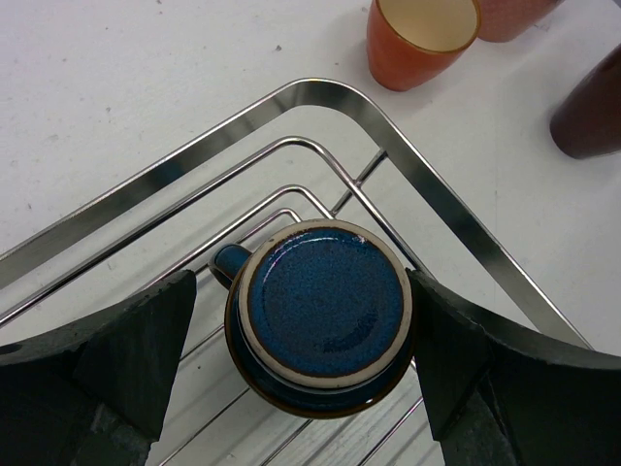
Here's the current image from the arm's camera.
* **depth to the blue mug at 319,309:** 10.5 centimetres.
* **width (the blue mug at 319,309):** 5.6 centimetres.
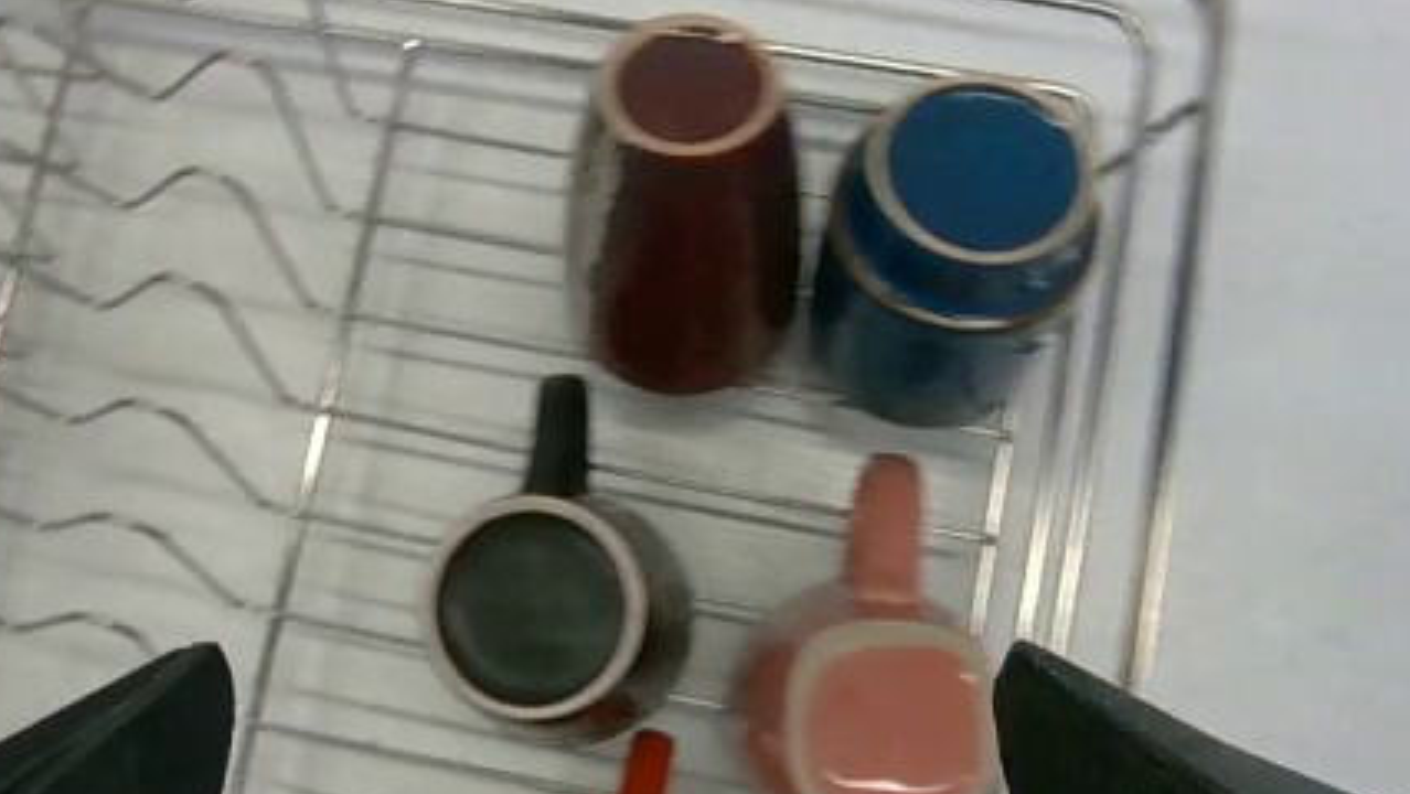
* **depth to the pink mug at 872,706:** 26.7 centimetres.
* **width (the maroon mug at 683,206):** 5.4 centimetres.
